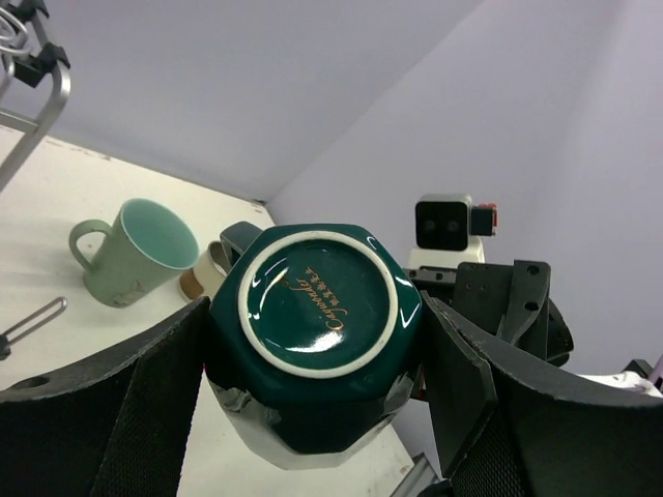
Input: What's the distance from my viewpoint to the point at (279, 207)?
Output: Approx. 1118 millimeters.
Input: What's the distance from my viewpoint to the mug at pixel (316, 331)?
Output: Approx. 113 millimeters.
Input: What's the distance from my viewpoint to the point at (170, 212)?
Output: Approx. 521 millimeters.
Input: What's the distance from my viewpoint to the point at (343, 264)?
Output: Approx. 125 millimeters.
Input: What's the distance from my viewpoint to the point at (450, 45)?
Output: Approx. 946 millimeters.
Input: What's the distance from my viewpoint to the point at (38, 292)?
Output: Approx. 431 millimeters.
